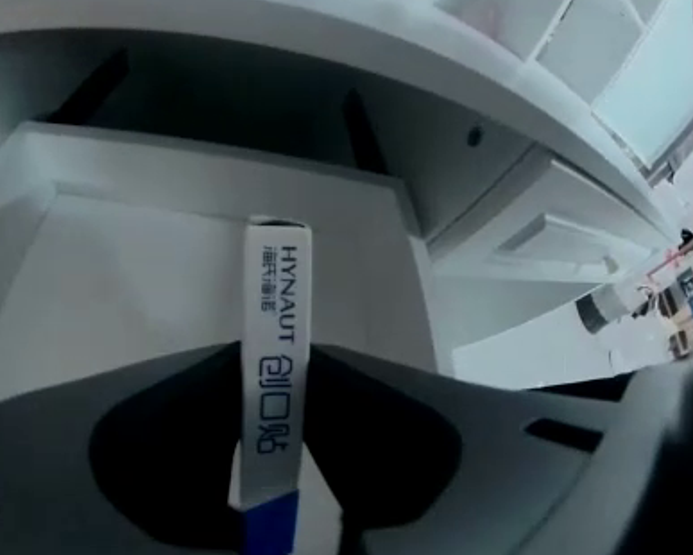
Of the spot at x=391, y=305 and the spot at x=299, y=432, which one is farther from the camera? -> the spot at x=391, y=305
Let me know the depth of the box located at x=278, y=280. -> 8.4 centimetres
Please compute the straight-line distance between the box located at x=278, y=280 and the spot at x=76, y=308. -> 17.5 centimetres
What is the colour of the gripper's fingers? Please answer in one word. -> Black
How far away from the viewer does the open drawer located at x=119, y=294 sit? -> 15.3 centimetres
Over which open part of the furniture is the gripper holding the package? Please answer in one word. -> Drawer
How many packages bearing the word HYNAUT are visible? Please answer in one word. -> One
